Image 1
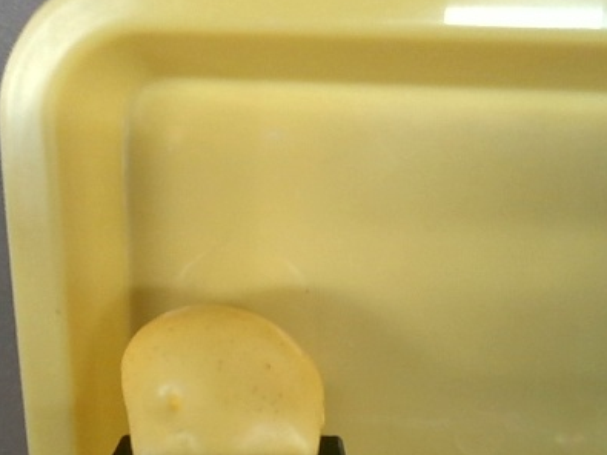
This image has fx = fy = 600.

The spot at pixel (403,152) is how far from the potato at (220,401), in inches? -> 3.6
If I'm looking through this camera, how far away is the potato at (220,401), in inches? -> 5.4
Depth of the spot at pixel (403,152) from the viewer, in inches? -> 7.2
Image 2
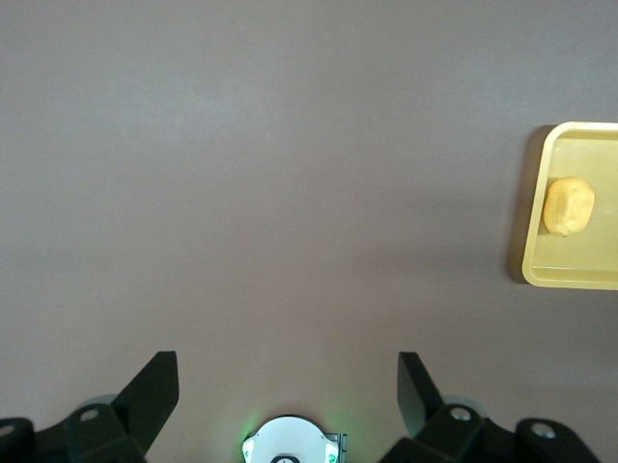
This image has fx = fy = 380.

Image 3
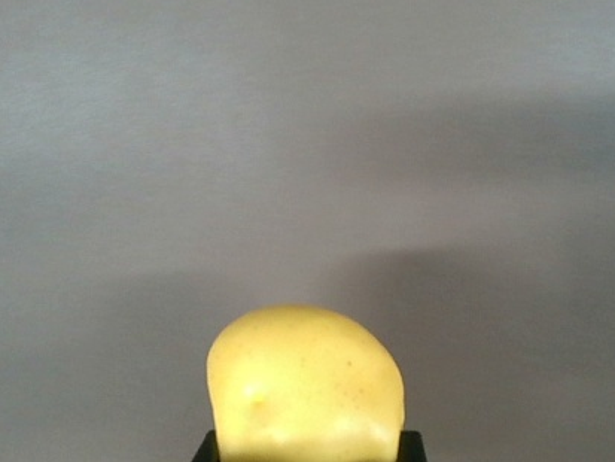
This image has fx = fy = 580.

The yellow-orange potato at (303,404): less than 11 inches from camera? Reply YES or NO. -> YES
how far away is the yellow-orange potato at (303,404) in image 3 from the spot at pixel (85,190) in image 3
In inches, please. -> 5.8
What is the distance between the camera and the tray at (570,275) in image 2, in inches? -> 24.6
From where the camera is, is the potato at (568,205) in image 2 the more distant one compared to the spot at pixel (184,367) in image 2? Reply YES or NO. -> NO
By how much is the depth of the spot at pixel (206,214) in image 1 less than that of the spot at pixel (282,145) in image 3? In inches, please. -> 1.8
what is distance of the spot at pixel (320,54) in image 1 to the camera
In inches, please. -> 6.5
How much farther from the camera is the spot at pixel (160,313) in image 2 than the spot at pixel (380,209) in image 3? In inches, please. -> 17.8
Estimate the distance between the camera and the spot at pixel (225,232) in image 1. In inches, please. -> 7.4
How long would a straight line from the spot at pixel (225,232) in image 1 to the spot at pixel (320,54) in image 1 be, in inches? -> 2.4
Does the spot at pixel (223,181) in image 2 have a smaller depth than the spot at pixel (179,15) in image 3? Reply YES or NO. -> NO
